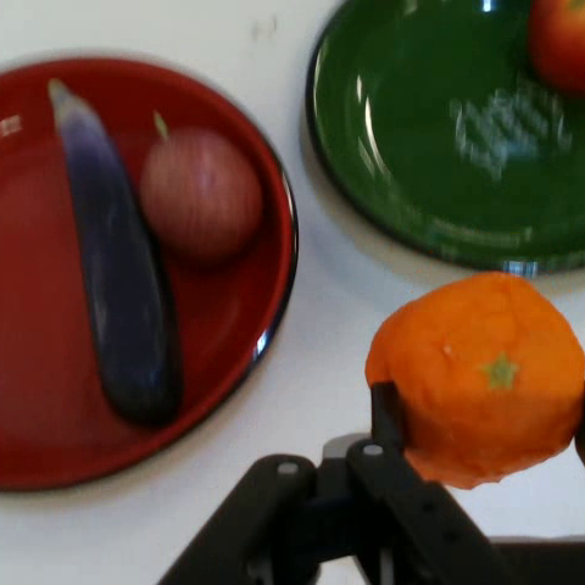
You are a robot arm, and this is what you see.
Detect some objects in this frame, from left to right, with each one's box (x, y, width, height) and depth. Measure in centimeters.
- purple eggplant: [49, 80, 134, 345], 35.3 cm
- red onion: [139, 128, 124, 135], 35.6 cm

